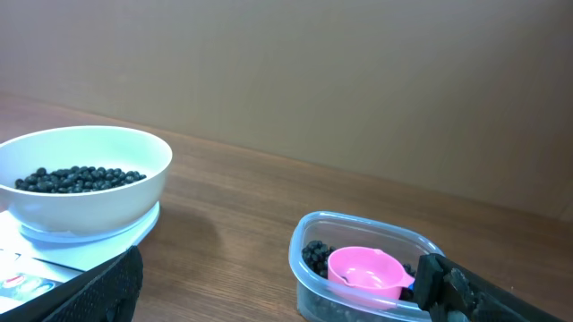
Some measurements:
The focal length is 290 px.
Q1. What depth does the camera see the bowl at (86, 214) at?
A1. 25.7 centimeters.

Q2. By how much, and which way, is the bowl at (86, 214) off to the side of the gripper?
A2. Left: 17.7 centimeters.

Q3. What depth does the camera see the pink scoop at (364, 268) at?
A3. 31.2 centimeters.

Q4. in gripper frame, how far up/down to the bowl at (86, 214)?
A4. Down: 7.9 centimeters.

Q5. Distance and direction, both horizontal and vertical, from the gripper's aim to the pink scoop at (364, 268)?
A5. Right: 8.7 centimeters; down: 16.5 centimeters.

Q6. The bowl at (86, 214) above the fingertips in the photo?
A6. Yes.

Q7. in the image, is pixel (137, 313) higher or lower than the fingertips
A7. Lower.

